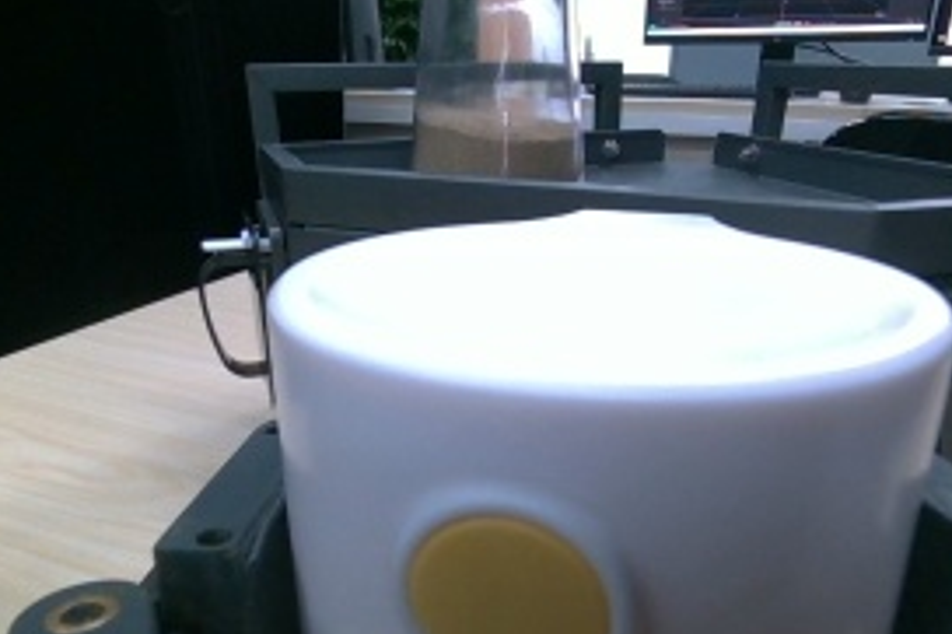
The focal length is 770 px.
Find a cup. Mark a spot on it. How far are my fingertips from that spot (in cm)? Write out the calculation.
Where the fingertips would meet: at (558, 454), depth ≈ 11.2 cm
Cup: at (610, 401), depth ≈ 5.3 cm
Ahead = object depth - fingertip depth = 5.3 - 11.2 = -5.9 cm
Right of the fingertips ≈ -0.1 cm
Down from the fingertips ≈ -0.7 cm
Straight-line distance = √(ahead² + right² + down²) = √((-5.9)² + (-0.1)² + (-0.7)²) = 5.9 cm
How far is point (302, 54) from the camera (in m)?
1.474
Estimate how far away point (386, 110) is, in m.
1.683
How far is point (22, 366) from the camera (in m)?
0.499
